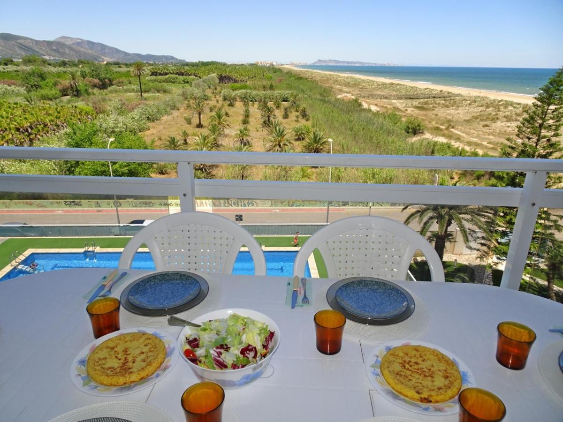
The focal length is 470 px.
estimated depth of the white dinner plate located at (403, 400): 1.061 metres.
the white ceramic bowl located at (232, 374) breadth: 0.224 metres.
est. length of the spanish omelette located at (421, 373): 0.200 metres.
